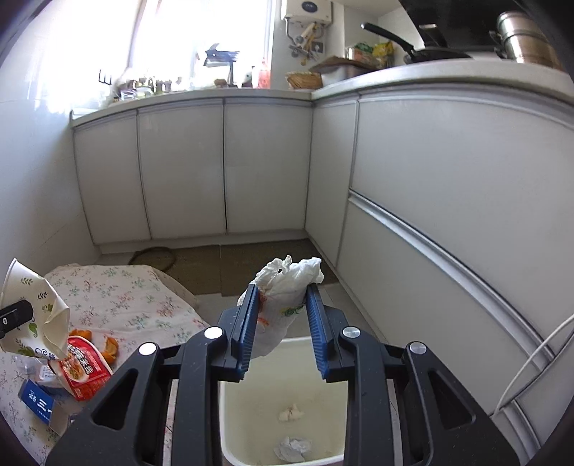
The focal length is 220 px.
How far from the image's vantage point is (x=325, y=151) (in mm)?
833

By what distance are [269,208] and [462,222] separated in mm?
872

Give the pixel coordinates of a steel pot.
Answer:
[522,38]

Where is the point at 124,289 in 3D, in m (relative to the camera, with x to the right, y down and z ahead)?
(-0.375, 0.124, 0.414)

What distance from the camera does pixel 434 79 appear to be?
0.267 m

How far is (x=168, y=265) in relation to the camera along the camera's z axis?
946mm

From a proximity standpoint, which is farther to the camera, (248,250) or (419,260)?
(248,250)

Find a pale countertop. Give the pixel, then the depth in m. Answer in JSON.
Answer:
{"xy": [431, 77], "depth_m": 0.270}

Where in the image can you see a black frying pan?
(437, 55)

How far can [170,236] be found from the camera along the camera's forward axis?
1.014 meters

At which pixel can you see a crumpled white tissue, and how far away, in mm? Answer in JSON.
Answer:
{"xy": [287, 301], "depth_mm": 119}

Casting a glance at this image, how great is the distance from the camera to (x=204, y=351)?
6.4 cm

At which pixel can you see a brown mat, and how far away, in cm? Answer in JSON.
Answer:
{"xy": [230, 265], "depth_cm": 98.0}

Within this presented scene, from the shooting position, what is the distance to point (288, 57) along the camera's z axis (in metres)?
1.160

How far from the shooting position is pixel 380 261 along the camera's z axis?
56.2 cm

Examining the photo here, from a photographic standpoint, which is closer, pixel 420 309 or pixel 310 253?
pixel 420 309

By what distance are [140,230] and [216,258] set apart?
0.435m

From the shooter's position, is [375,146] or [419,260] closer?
[419,260]

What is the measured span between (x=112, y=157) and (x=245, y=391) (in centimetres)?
106.0

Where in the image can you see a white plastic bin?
[230,423]

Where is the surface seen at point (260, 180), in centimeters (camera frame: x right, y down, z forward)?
(-10.5, -26.2, 99.6)

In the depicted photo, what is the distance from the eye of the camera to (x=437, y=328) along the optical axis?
0.350m

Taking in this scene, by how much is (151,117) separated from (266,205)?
0.695 metres
